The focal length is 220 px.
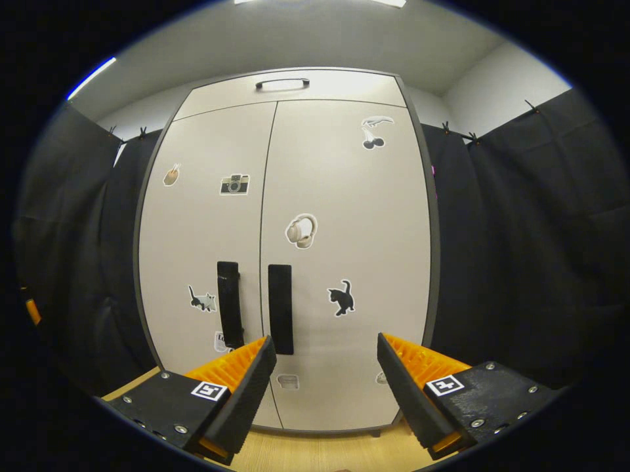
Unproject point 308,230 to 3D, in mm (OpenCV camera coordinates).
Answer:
(-9, -9, 304)

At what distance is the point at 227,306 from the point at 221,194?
199mm

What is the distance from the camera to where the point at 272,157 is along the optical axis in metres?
0.321

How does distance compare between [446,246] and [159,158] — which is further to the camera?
[446,246]

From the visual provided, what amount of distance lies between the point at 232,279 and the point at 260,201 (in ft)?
0.455

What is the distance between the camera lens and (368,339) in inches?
11.05

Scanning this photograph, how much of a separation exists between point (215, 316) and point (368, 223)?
0.295m

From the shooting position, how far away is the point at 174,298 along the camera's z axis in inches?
11.62

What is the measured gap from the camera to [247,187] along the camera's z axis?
31.5cm

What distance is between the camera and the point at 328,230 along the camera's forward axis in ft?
0.995

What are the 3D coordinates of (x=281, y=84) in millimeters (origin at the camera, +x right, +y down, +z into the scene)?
(-79, -386, 350)

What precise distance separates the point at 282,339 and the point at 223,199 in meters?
0.257

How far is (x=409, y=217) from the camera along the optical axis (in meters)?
0.299

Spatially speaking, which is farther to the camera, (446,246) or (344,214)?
(446,246)

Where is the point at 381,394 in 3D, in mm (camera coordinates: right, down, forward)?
(119, 327, 263)

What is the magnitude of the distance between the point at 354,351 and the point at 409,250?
200 mm

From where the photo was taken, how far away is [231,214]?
0.311m

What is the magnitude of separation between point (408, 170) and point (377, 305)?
25.1 cm

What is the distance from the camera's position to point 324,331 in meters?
0.286

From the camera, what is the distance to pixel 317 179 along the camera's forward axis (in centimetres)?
31.3
